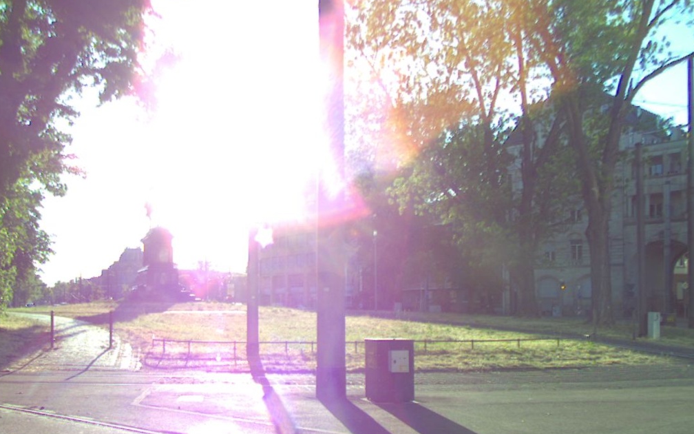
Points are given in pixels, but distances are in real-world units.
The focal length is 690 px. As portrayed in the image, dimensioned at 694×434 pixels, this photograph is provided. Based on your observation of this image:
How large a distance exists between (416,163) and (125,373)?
24.0 m

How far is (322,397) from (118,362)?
7.34 metres

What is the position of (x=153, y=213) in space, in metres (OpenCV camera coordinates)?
(-15.87, -0.41, 54.99)

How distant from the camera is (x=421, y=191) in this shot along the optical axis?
36.8 metres

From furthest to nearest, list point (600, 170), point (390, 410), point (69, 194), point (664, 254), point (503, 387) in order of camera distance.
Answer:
point (664, 254) → point (600, 170) → point (69, 194) → point (503, 387) → point (390, 410)

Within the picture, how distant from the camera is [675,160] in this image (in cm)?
8034

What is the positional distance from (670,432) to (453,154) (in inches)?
1124

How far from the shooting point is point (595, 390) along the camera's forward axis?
12.5 m

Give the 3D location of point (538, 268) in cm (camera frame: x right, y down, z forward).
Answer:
(877, 246, 3462)

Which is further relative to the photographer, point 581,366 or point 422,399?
point 581,366

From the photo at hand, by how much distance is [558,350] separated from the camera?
65.6ft

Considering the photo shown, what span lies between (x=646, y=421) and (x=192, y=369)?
30.0ft

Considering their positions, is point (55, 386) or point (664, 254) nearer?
point (55, 386)

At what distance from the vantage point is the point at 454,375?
50.2 ft

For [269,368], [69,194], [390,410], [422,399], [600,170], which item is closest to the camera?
[390,410]

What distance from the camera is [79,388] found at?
37.5ft

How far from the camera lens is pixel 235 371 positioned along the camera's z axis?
46.6 feet

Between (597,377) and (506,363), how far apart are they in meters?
2.10

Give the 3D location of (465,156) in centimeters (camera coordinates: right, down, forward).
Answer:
(612, -307, 3936)

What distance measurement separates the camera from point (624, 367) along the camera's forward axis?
17801 millimetres

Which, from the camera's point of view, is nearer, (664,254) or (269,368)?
(269,368)

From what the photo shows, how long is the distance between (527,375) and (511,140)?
21.3 meters

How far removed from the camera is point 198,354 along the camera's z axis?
16.5m
